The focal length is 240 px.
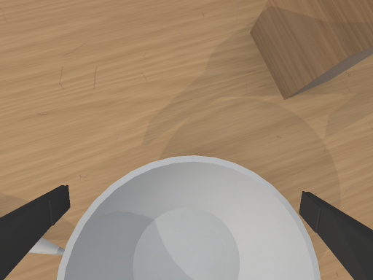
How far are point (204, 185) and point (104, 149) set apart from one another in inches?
2.62

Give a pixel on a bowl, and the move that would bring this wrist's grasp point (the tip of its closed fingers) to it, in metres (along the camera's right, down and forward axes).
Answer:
(190, 227), offset (0.003, 0.025, 0.031)

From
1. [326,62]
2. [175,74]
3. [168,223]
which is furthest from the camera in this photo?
[175,74]

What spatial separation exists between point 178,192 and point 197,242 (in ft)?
0.108

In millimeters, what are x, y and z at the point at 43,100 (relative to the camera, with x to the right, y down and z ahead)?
(-91, -25, 153)

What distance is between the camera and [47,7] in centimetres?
16.3

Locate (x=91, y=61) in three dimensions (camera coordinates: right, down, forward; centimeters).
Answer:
(-6.3, -5.2, 15.9)

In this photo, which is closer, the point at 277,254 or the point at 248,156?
the point at 277,254

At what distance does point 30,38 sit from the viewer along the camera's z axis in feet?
0.520

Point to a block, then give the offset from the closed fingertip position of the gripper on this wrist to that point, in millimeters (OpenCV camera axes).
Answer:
(313, 40), offset (66, -79, 10)

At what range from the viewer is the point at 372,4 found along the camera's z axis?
4.49 inches

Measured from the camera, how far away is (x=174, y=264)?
139 mm

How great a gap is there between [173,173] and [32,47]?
0.416 ft

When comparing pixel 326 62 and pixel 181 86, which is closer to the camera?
pixel 326 62

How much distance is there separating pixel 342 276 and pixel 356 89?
127 mm

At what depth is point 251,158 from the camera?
0.158 meters

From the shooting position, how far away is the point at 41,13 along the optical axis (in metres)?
0.162

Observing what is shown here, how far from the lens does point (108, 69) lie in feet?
0.523

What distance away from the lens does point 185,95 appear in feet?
0.528
